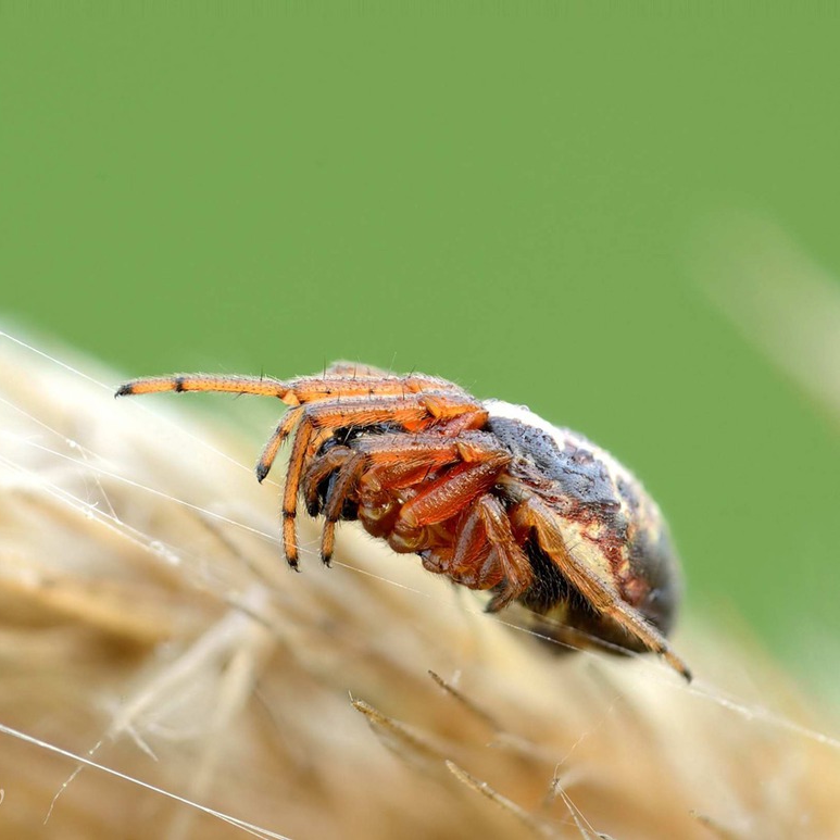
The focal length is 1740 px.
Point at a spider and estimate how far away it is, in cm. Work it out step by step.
Location: (472, 497)
Endpoints: (137, 379), (676, 592)
Size in the image = √((676 − 137)² + (592 − 379)²) = 580 px
True size ≈ 1.1 cm
Depth = focal length × true size / size in the image = 1740 × 1.1 / 580 = 3.3 cm
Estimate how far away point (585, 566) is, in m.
0.031
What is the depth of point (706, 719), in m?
0.034
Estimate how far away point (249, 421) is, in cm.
3.6
